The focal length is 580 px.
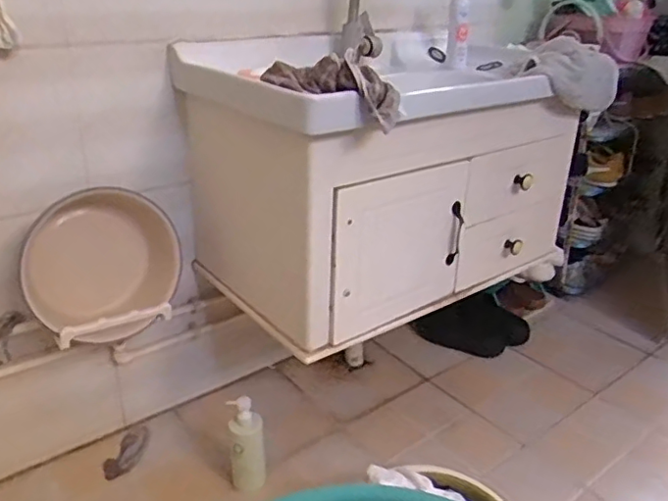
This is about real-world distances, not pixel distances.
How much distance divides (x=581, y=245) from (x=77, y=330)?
1.673 metres

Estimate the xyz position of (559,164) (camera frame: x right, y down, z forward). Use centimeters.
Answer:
(53.2, -20.4, 137.2)

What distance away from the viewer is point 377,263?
106.8 centimetres

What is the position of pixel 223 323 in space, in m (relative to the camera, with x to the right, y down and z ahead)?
(-0.279, 0.182, 1.450)

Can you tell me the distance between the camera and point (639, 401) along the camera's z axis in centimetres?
154.6

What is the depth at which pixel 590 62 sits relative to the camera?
1.225 metres

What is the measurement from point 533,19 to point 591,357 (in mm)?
1040

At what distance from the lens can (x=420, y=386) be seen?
1.568 m

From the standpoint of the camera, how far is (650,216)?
2169 millimetres

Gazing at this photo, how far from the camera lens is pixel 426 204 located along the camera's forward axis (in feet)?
3.624

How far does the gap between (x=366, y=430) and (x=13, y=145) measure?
3.311ft

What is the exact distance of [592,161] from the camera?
184.4cm

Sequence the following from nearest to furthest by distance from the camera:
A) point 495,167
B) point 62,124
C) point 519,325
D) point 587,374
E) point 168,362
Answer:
point 62,124
point 495,167
point 168,362
point 587,374
point 519,325

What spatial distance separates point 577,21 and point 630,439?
1.205 metres

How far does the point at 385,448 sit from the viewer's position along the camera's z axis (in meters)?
1.421

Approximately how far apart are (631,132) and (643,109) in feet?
0.267

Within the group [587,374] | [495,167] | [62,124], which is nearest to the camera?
[62,124]

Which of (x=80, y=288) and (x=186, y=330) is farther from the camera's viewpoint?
(x=186, y=330)

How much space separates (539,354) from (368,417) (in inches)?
22.50

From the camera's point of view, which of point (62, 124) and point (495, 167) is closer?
point (62, 124)

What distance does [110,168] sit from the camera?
44.42 inches

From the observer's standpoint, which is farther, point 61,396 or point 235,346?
point 235,346

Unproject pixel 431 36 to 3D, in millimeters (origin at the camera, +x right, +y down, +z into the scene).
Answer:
(263, -580, 1550)
